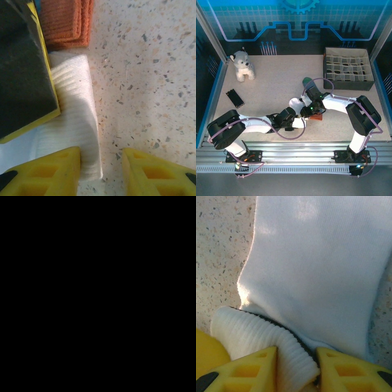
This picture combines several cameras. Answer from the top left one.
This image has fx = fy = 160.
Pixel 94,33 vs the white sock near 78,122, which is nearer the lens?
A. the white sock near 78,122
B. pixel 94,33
A.
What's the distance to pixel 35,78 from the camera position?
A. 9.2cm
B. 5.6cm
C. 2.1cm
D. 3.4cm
B.
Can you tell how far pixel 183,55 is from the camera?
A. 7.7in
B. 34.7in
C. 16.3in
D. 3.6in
D.
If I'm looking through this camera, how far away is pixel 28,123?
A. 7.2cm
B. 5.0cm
A.
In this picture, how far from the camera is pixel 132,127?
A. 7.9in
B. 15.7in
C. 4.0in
C.
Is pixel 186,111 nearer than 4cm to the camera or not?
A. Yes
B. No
B.
